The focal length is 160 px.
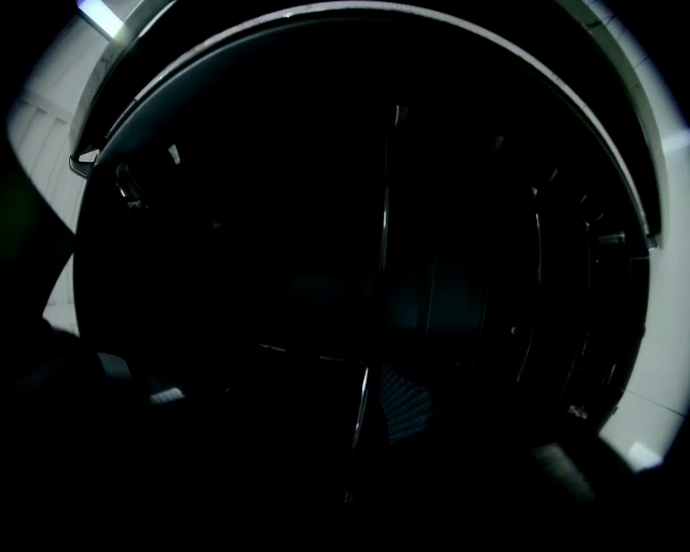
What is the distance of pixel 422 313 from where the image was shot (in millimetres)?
311

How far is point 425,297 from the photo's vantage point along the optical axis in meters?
0.310

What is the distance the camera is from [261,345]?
33.2cm

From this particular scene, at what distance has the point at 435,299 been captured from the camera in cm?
30.8
